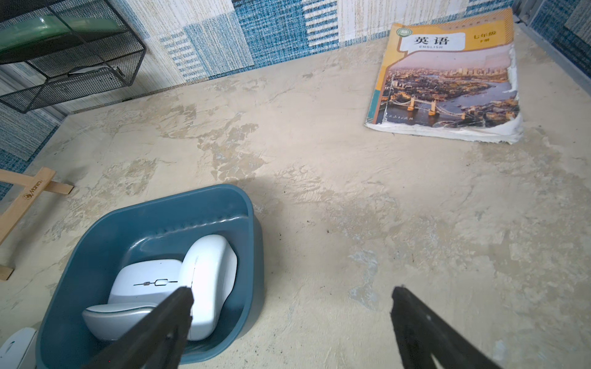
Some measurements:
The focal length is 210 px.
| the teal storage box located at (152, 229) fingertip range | 31.2cm. |
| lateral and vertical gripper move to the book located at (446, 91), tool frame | Right: 23.2cm, up: 6.3cm. |
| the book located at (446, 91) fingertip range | 36.8cm. |
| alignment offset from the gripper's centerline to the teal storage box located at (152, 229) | Left: 21.7cm, down: 11.6cm. |
